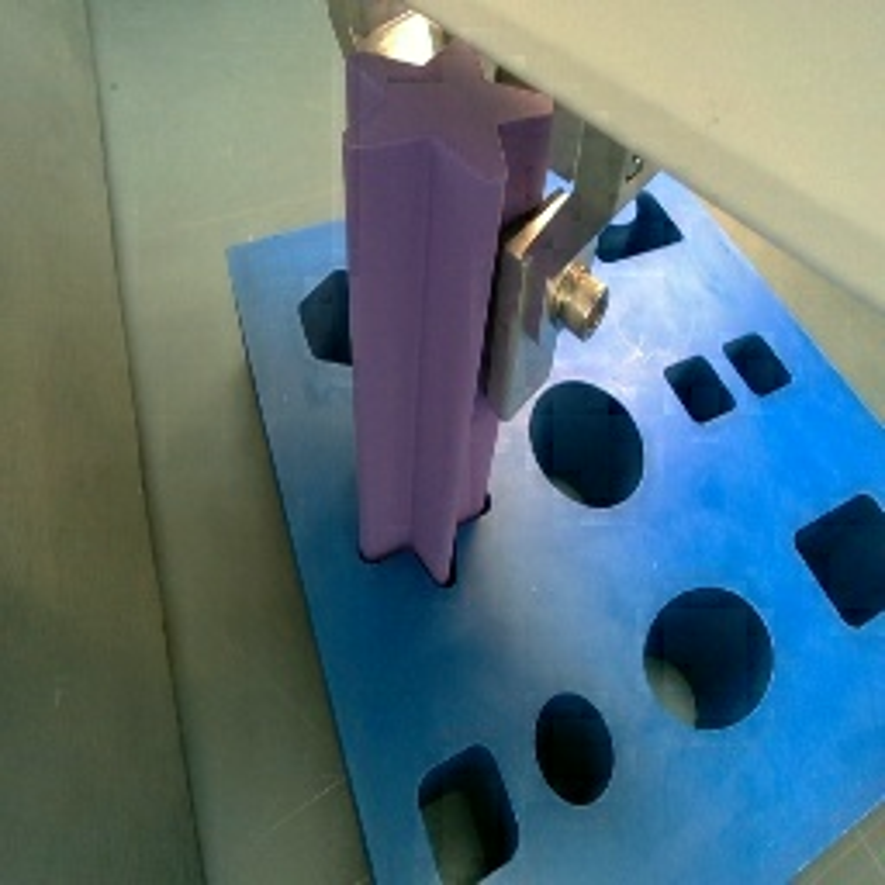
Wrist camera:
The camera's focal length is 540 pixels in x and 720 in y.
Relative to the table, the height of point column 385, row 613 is 5 centimetres.
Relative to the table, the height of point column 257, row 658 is 0 centimetres.
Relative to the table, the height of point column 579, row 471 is 2 centimetres.
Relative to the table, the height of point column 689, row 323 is 5 centimetres.
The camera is 20 centimetres above the table.
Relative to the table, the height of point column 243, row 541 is 0 centimetres.
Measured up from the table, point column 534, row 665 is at 5 centimetres.
